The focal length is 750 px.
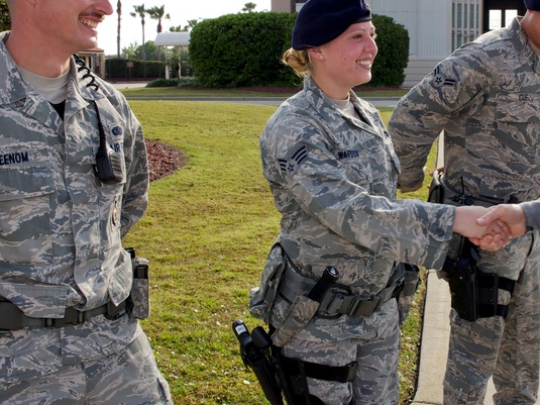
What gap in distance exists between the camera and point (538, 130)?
3.32 meters

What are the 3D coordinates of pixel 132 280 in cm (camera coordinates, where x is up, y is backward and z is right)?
(-26, -260, -45)

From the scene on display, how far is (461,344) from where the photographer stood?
3.35 meters

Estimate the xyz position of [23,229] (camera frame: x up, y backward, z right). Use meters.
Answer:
(-0.08, -2.29, -0.71)

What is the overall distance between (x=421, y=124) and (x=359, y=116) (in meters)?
0.72

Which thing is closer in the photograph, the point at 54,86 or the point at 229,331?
the point at 54,86

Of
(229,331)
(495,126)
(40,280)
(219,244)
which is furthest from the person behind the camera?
(219,244)

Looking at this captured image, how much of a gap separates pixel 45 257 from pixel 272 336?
84 centimetres

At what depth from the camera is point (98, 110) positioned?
2525 millimetres

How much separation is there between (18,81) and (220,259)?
4.16m

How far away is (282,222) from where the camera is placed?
2751mm

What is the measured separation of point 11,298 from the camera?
228cm

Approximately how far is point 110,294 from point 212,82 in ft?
90.5

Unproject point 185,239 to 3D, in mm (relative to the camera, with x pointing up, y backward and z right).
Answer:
(-335, -6980, -757)

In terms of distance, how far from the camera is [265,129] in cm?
265

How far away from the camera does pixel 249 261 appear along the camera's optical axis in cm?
632

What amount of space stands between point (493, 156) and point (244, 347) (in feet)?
4.75

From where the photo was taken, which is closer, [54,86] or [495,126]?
[54,86]

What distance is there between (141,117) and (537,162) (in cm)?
1140

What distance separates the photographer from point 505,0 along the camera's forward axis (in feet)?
205

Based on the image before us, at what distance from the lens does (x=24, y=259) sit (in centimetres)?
230

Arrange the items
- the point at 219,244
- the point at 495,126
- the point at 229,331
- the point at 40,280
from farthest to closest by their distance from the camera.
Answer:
the point at 219,244
the point at 229,331
the point at 495,126
the point at 40,280
